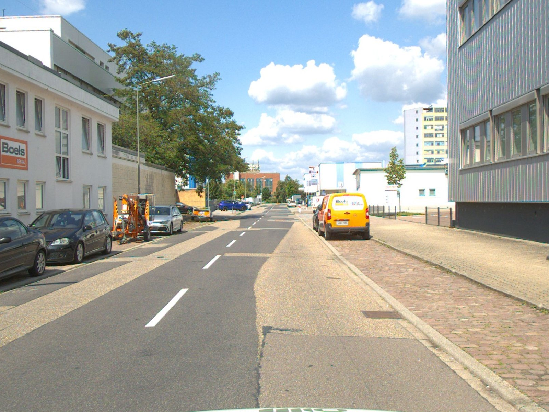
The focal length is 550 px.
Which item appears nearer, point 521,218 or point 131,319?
point 131,319

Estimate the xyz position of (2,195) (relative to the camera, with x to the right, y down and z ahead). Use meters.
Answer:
(-9.13, -0.32, 18.57)

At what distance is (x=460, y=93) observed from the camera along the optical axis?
2307cm

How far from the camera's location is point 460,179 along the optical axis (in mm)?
23395

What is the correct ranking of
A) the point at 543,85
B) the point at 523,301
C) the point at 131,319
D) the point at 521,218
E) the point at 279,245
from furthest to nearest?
the point at 279,245
the point at 521,218
the point at 543,85
the point at 523,301
the point at 131,319

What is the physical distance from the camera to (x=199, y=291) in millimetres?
10131

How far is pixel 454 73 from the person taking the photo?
24051mm

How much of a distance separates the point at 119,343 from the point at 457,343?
3.99m

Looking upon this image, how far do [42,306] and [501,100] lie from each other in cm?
1567

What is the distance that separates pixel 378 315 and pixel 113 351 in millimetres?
3993

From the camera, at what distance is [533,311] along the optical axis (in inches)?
317

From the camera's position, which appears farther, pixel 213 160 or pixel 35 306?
pixel 213 160

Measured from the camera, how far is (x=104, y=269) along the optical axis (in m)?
14.2

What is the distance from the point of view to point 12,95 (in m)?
19.1

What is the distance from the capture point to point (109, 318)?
26.1 feet

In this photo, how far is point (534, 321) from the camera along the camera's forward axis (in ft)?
24.7

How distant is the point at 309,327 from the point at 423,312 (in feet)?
6.88

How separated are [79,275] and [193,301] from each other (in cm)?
554

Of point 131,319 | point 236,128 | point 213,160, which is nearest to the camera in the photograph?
point 131,319

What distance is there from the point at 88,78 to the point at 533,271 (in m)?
39.2

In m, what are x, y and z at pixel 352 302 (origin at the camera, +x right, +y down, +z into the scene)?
(1.29, 1.52, 9.16)

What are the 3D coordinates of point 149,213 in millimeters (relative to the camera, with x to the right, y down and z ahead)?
(-5602, 317, 24808)

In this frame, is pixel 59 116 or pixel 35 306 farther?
pixel 59 116
